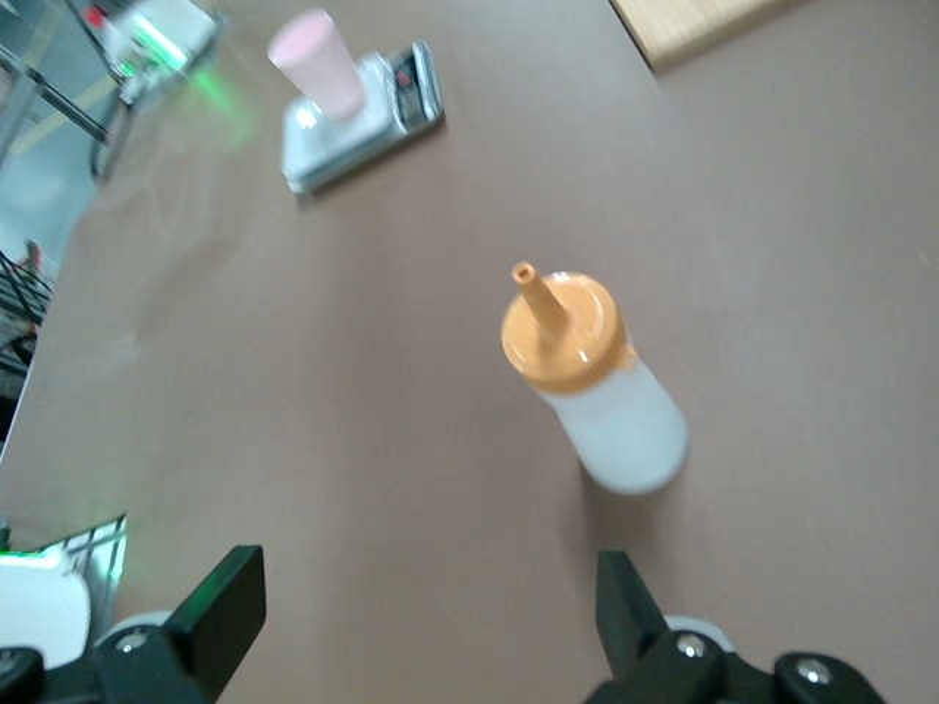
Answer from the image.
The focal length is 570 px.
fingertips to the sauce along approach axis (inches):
4
